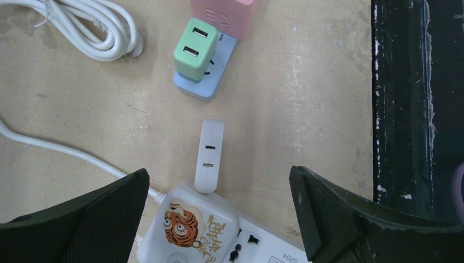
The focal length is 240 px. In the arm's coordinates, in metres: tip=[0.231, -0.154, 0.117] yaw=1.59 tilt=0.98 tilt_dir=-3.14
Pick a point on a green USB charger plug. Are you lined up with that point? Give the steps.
Green USB charger plug: pixel (195, 49)
Going straight down, the gripper lands at: (224, 169)
Offset right in the picture: about -0.024 m
Offset up in the picture: about 0.098 m
Picture right, in the arm's axes = (cos(yaw), sin(yaw)) = (cos(1.59), sin(1.59)) = (-0.019, 1.000)
Picture up, in the arm's axes = (-sin(yaw), cos(yaw)) = (-1.000, -0.019)
Move = offset right * picture right + offset up * picture up = -0.024 * (-0.019, 1.000) + 0.098 * (-1.000, -0.019) = (-0.098, -0.026) m
Goal = tip + move = (0.231, -0.154) + (-0.098, -0.026) = (0.133, -0.180) m
Distance to move = sqrt((-0.098)^2 + (-0.026)^2) = 0.101 m
Lined up (within 0.02 m)? 0.101 >= 0.02, so no
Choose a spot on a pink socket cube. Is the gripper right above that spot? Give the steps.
Pink socket cube: pixel (227, 13)
Going straight down, the gripper lands at: (224, 169)
Offset right in the picture: about 0.002 m
Offset up in the picture: about 0.135 m
Picture right, in the arm's axes = (cos(yaw), sin(yaw)) = (cos(1.59), sin(1.59)) = (-0.019, 1.000)
Picture up, in the arm's axes = (-sin(yaw), cos(yaw)) = (-1.000, -0.019)
Move = offset right * picture right + offset up * picture up = 0.002 * (-0.019, 1.000) + 0.135 * (-1.000, -0.019) = (-0.135, -0.001) m
Goal = tip + move = (0.231, -0.154) + (-0.135, -0.001) = (0.096, -0.155) m
Distance to move = sqrt((-0.135)^2 + (-0.001)^2) = 0.135 m
Lined up (within 0.02 m)? 0.135 >= 0.02, so no
